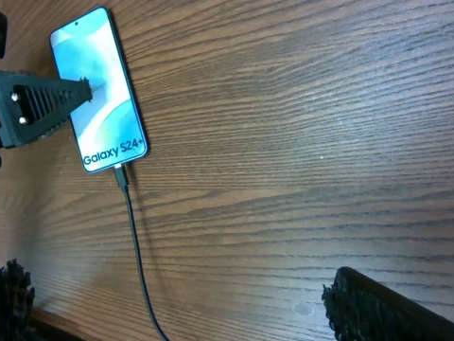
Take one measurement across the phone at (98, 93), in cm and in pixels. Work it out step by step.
Actual span ≈ 15.8 cm
Opposite edges: (78, 18), (117, 163)
Apparent span = √((117 − 78)² + (163 − 18)²) = 150 px
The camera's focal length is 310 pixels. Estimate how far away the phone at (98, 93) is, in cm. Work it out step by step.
Distance = focal length × actual span / apparent span = 310 × 15.8 / 150 = 32.7 cm
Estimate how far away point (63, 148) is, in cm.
38.9
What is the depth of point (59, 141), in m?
0.393
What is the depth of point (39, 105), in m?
0.278
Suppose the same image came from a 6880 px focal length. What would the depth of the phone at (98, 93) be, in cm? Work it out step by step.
Distance = focal length × actual span / apparent span = 6880 × 15.8 / 150 = 724.7 cm
